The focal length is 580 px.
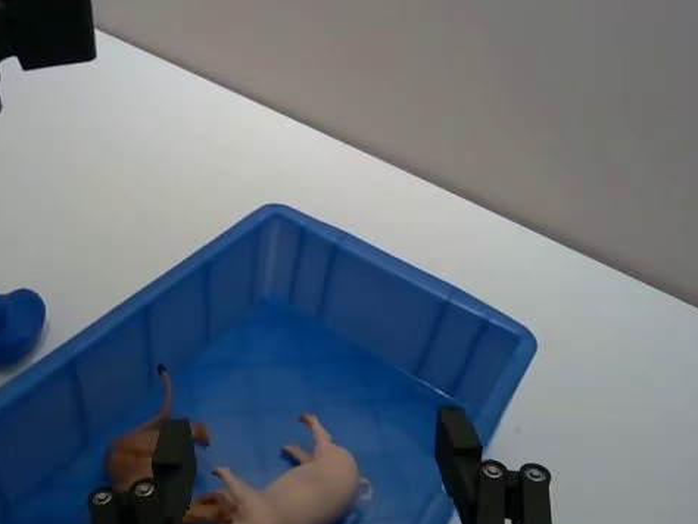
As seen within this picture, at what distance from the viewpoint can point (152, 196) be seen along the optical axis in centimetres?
46.5

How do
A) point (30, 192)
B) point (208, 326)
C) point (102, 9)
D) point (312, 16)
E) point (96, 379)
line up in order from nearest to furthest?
point (96, 379)
point (208, 326)
point (30, 192)
point (312, 16)
point (102, 9)

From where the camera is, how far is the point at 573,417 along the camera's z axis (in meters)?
0.38

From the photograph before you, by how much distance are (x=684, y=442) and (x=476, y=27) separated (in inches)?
13.30

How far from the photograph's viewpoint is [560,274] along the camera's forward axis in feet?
1.60

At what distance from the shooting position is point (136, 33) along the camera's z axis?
668 millimetres

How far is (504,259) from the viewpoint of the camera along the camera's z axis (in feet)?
1.61

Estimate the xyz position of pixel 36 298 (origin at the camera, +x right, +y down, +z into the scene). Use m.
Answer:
(-0.184, 0.021, 0.325)

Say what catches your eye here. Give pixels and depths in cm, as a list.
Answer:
- white table (124,178): 47.6 cm
- peach-pink doll (296,490): 26.4 cm
- blue box (420,317): 34.1 cm
- brown toy (133,455): 26.1 cm

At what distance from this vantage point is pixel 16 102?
535 millimetres

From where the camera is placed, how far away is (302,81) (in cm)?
59.0

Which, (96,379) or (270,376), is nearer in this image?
(96,379)

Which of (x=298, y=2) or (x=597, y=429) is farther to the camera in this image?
(x=298, y=2)

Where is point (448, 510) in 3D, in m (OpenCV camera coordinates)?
(0.040, 0.099, 0.232)

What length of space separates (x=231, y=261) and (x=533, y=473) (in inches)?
8.80

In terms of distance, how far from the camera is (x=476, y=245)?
1.631 ft

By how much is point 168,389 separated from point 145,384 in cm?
1.4

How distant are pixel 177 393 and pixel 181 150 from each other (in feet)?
0.90
